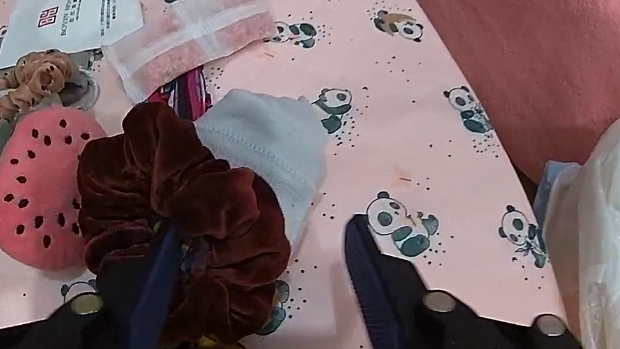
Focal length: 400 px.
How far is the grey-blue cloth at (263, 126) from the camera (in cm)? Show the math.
Actual size ~ 5.2 cm
Opposite edges: (231, 89), (318, 191)
Size in pixels = sqrt((318 - 231)**2 + (191 - 89)**2) = 134 px
Distance from the camera = focal length * actual size / size in pixels = 400 * 5.2 / 134 = 15.5 cm
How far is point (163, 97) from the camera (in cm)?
20.4
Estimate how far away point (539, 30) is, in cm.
31.0
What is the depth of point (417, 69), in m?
0.229
